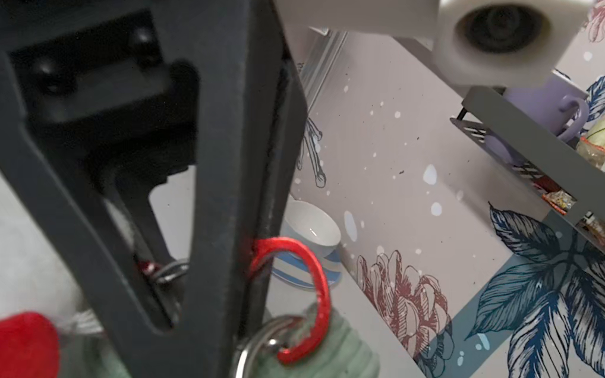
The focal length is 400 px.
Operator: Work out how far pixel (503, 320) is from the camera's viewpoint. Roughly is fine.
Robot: Maybe 24in.
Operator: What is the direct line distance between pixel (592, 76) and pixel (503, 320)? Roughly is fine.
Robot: Estimated: 14in.
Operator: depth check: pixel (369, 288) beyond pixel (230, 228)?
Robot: yep
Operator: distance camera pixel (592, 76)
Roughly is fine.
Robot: Close to 22in.
